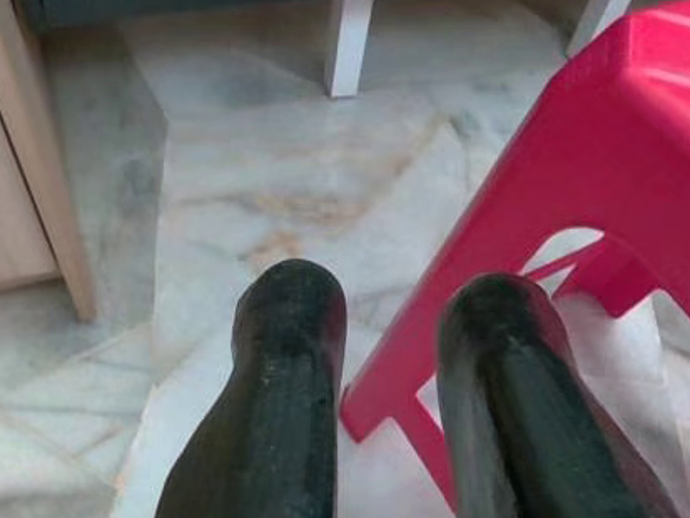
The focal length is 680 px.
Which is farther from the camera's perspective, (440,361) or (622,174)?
(622,174)

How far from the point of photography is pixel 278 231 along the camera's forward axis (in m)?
0.787

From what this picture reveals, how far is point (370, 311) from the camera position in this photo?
739 millimetres

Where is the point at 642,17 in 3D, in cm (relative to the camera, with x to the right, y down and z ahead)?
(13.9, -11.3, 32.0)

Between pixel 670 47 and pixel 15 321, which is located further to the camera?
pixel 15 321

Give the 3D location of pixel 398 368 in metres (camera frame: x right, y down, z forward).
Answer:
(0.042, 0.086, 0.527)

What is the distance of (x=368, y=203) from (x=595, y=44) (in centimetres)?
51.9

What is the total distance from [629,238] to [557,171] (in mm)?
49

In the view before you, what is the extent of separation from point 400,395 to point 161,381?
9.90 inches

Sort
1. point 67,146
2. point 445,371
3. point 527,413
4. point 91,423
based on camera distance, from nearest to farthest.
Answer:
point 527,413 < point 445,371 < point 91,423 < point 67,146

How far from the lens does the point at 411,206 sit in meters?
0.835

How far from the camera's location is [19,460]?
0.597 metres

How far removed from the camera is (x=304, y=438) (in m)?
0.065

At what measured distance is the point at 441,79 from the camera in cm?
98.1

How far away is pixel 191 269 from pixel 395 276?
22.7 centimetres

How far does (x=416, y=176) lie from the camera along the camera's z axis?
86.4 centimetres

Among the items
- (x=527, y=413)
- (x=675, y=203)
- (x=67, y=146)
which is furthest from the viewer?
(x=67, y=146)

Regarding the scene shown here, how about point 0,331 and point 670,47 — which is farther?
point 0,331

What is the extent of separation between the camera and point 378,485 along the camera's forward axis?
61.8cm

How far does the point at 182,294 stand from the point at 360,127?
0.338 meters

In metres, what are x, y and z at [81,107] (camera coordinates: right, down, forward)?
(-0.329, -0.188, 0.850)

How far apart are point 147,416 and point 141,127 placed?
38.4cm

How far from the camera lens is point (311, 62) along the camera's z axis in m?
0.959
